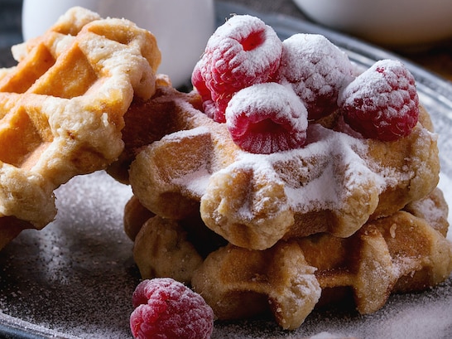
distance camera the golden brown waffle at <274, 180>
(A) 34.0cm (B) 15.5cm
A
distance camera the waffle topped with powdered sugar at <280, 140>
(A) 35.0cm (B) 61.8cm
A
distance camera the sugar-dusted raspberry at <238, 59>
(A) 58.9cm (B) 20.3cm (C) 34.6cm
C
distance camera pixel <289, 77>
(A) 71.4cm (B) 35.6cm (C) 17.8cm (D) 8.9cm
B
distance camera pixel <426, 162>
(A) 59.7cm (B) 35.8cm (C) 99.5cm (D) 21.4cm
B
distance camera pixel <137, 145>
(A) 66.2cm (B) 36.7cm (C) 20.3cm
B
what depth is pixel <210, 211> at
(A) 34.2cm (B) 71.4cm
A
